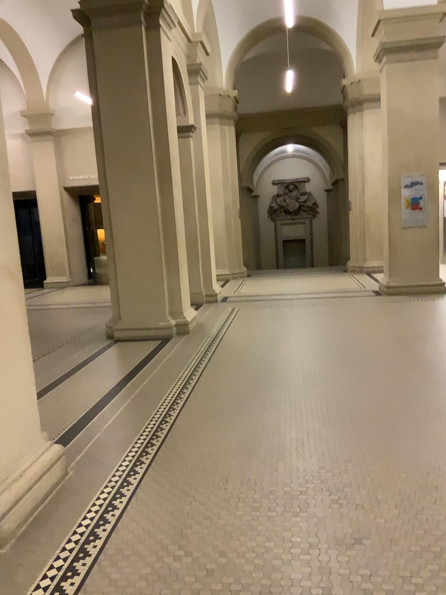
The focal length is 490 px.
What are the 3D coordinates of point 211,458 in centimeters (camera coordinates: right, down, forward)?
(-7, 103, 306)

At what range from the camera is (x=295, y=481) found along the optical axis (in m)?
2.73

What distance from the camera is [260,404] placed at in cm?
390

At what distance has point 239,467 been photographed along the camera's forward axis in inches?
115

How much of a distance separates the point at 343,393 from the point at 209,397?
1103mm

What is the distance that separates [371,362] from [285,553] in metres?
2.86

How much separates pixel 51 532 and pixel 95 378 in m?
2.40

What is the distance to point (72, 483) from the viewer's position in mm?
2867

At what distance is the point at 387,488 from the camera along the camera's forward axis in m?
2.60

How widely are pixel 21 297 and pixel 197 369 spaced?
7.86ft

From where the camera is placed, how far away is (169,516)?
2477 mm

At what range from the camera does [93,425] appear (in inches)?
144

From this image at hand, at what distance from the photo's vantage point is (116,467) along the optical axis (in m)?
3.02

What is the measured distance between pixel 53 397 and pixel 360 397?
8.50 feet

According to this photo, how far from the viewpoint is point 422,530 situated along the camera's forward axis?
225 centimetres

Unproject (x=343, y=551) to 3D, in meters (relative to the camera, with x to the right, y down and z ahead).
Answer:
(0.53, 1.13, 2.15)

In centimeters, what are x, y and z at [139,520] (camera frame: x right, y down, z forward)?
(-41, 114, 246)
